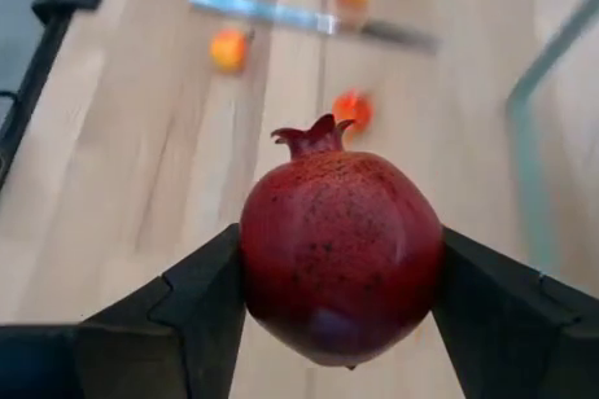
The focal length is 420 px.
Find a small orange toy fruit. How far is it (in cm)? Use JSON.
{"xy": [231, 40], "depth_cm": 33.7}
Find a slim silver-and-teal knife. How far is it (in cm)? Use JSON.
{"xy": [231, 4], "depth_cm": 37.9}
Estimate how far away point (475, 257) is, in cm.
8.3
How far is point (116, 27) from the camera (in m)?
0.372
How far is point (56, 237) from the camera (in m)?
0.286
